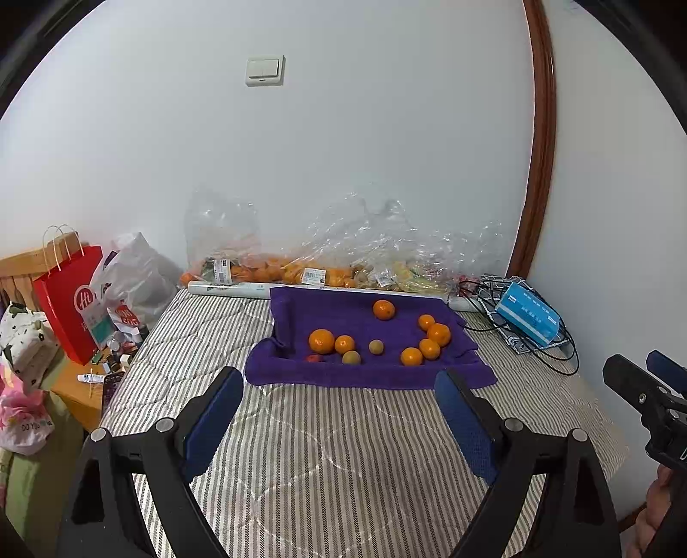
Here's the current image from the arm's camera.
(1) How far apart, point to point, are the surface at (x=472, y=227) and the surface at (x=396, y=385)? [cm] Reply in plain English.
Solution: The real-world distance between the surface at (x=472, y=227) and the surface at (x=396, y=385) is approximately 54.3 centimetres.
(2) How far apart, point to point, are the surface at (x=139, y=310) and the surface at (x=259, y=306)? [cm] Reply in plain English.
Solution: The real-world distance between the surface at (x=139, y=310) and the surface at (x=259, y=306) is approximately 32.9 centimetres.
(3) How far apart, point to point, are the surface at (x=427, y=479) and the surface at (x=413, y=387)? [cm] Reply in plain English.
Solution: The real-world distance between the surface at (x=427, y=479) and the surface at (x=413, y=387) is approximately 14.9 centimetres.
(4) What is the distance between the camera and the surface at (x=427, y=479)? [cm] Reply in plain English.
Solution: From where the picture was taken, the surface at (x=427, y=479) is about 24.0 centimetres away.
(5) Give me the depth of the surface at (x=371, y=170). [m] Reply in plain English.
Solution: Seen from the camera, the surface at (x=371, y=170) lies at a depth of 0.578 metres.
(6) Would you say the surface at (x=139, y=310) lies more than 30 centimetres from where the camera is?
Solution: yep
